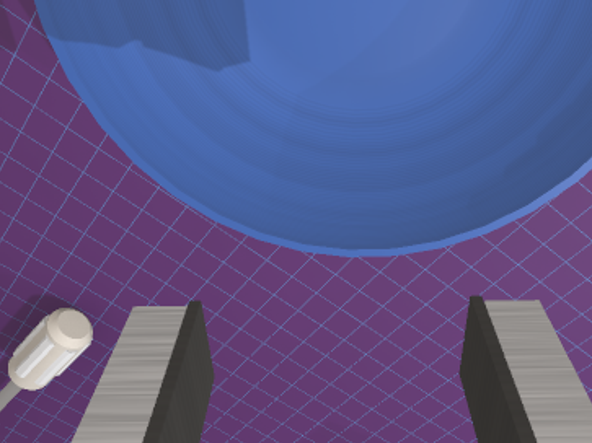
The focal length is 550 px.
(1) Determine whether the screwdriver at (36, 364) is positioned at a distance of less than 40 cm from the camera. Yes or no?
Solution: Yes
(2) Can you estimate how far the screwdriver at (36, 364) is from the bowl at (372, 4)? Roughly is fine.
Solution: About 21 cm
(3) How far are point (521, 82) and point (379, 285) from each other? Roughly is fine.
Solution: About 10 cm
